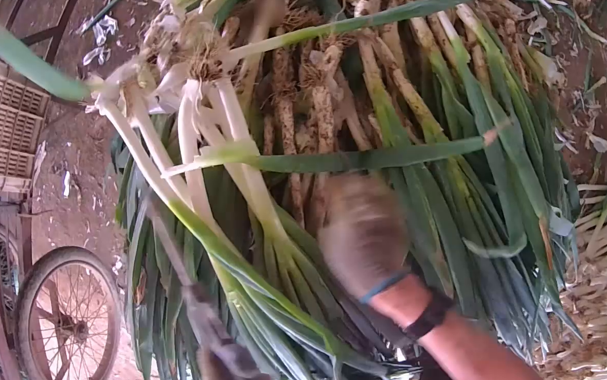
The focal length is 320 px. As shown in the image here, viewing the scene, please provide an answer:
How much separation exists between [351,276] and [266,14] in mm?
473

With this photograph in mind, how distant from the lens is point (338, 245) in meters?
0.39

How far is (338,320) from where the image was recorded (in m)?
0.57

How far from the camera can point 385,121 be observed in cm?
51.7

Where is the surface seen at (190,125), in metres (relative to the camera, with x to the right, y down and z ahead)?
(-0.157, -0.088, 0.411)

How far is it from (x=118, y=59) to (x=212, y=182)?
51.16 inches

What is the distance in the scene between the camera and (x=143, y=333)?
0.46 metres

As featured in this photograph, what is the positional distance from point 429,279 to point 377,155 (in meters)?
0.27

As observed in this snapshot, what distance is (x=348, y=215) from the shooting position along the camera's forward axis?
0.38 meters

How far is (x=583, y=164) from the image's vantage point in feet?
3.46

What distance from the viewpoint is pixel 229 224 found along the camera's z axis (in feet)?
1.71

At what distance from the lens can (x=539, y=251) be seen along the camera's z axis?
1.412 feet

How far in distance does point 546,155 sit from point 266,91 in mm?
658

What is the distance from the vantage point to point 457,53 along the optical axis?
0.55m

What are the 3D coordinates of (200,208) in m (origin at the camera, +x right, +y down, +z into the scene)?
(-0.152, 0.026, 0.447)

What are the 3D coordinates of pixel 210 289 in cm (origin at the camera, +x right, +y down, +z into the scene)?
(-15.8, 16.2, 49.0)

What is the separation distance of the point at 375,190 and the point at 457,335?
217mm
